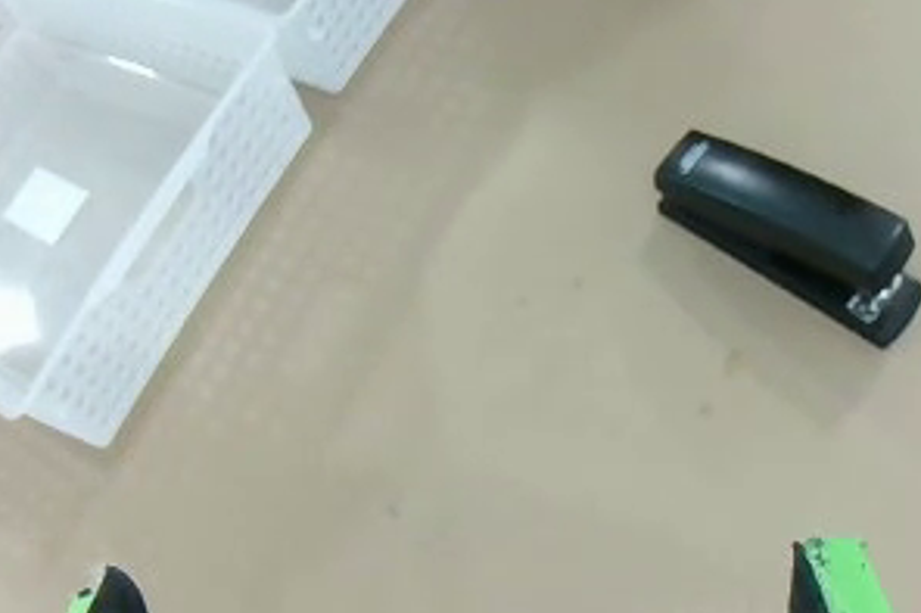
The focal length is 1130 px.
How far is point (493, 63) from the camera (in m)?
0.553
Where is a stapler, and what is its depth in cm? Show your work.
Position in the image: (791, 238)
Edge pixels: (671, 150), (919, 299)
Apparent size = sqrt((919 - 671)^2 + (299 - 150)^2) = 289 px
Physical size ≈ 11.8 cm
Distance from the camera = focal length * physical size / apparent size = 1130 * 11.8 / 289 = 46.1 cm
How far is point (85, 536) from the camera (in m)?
0.486
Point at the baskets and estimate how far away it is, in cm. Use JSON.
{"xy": [194, 287], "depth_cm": 52.1}
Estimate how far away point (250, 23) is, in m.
0.501
